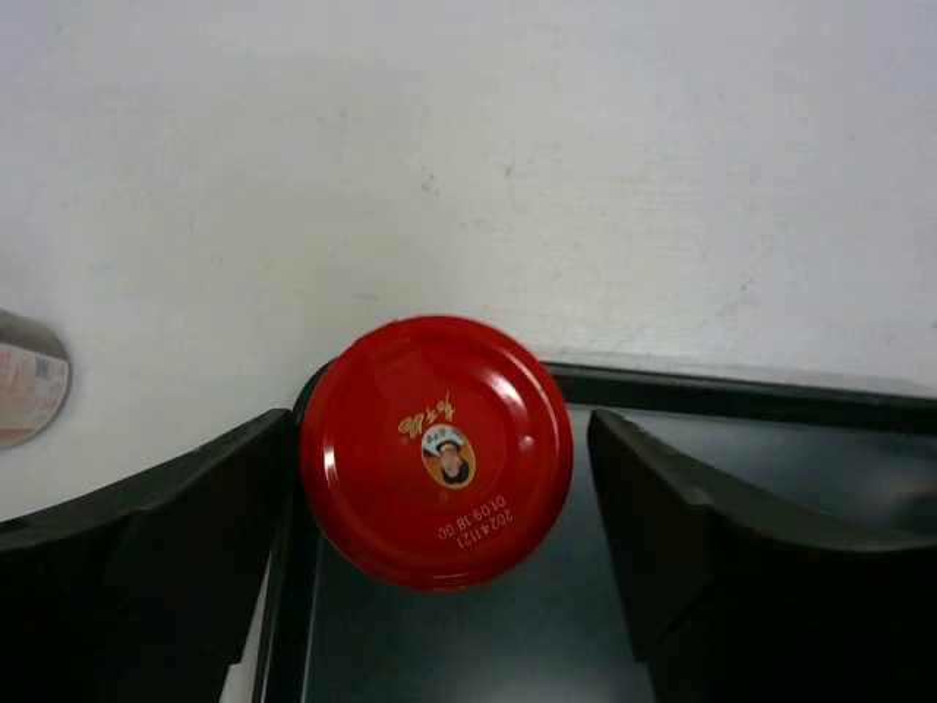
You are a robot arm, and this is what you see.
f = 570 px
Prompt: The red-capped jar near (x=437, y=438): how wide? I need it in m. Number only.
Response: 0.065

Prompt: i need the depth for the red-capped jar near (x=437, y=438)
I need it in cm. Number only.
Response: 13.7

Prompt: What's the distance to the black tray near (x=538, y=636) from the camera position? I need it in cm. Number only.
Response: 25.7

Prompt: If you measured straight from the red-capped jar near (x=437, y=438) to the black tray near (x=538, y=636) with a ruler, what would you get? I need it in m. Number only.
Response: 0.166

